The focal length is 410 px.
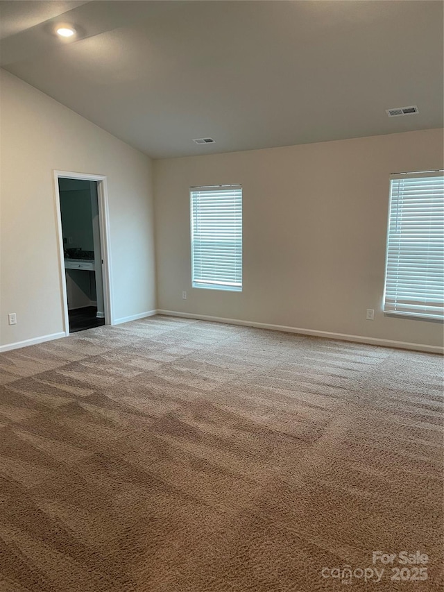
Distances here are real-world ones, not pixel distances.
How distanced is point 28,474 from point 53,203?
366cm

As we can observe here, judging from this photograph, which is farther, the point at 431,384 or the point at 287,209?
the point at 287,209

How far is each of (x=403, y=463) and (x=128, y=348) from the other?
3363 millimetres

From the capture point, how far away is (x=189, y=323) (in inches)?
249

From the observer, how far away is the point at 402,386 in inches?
151

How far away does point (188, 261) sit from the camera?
6.61 metres

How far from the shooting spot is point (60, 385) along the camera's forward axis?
391 centimetres

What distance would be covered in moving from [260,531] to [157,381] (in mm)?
2124

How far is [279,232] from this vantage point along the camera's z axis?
564 cm

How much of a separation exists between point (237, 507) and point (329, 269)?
3.66m

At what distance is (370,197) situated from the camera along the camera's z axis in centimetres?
492

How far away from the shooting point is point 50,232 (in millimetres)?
5230

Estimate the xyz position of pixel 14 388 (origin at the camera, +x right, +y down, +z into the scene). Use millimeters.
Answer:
(-1928, 859, 3850)

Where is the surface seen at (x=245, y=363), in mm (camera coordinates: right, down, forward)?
(261, 733, 4504)

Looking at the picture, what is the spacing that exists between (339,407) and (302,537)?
154cm

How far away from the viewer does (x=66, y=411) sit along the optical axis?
338cm

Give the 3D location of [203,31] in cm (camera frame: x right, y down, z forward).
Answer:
(-16, -224, 350)

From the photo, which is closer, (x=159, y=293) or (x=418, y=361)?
(x=418, y=361)

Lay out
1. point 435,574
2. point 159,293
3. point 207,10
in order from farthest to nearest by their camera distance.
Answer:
point 159,293 → point 207,10 → point 435,574

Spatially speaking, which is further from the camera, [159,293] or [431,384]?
[159,293]

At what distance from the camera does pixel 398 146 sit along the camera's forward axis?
4672 mm

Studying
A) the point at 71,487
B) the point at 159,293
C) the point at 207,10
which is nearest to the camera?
the point at 71,487

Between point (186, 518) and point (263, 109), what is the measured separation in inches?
163
